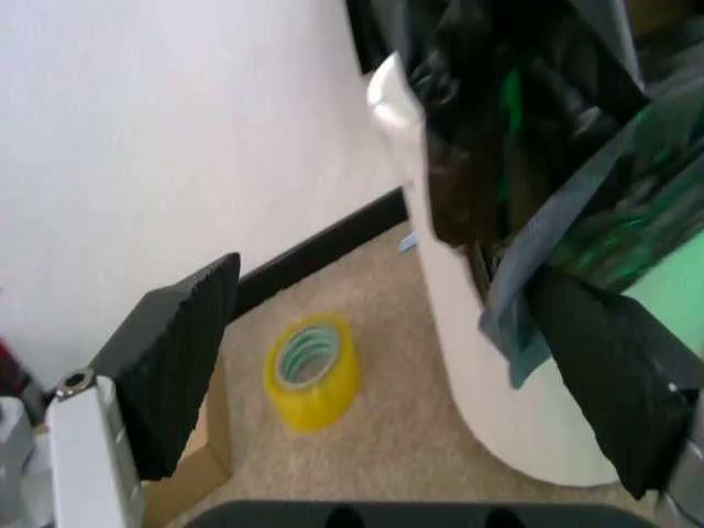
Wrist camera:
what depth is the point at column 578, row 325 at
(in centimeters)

I'd estimate 9.8 centimeters.

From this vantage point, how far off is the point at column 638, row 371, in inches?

Roughly 3.1 inches.

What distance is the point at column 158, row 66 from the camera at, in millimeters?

459 millimeters, roughly.

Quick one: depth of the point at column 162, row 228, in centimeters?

About 53.2 centimeters from the camera.

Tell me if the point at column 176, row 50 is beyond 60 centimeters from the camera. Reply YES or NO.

NO

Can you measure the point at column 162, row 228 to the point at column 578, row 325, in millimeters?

Estimated: 558 millimeters.

